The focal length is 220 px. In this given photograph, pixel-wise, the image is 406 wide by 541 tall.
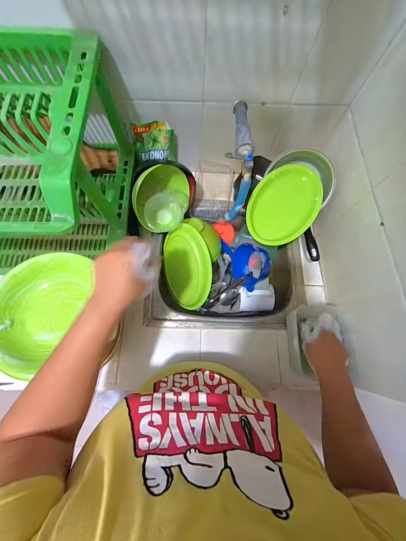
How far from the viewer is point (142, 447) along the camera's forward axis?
233 mm

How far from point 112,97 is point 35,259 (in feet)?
1.261

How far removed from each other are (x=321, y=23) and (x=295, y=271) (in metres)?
0.501

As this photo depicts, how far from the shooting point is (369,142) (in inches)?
17.69

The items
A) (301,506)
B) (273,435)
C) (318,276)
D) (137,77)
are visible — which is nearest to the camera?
(301,506)

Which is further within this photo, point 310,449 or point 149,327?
point 149,327

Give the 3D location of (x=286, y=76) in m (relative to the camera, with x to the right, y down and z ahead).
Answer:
(0.170, -0.398, 0.448)

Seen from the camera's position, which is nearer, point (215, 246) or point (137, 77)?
point (137, 77)

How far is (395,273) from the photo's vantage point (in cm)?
39.3

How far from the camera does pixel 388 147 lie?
1.320ft

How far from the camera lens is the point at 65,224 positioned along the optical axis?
0.324 metres

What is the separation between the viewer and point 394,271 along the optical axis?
394 millimetres

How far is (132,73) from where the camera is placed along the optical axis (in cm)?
44.9

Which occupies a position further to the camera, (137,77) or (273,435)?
(137,77)

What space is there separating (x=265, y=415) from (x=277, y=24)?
0.627 meters

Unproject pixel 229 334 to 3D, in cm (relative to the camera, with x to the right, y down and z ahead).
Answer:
(6.7, 16.3, 56.2)

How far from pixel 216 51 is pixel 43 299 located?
581mm

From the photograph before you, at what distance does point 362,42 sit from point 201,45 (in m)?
0.294

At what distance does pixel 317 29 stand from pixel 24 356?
0.774 meters

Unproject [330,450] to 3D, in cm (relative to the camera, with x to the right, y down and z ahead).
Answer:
(22.2, 31.5, 38.2)

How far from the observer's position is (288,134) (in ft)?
1.898

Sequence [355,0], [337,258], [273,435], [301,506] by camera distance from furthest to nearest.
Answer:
[337,258] > [355,0] > [273,435] > [301,506]

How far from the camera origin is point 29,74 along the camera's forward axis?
0.437 m
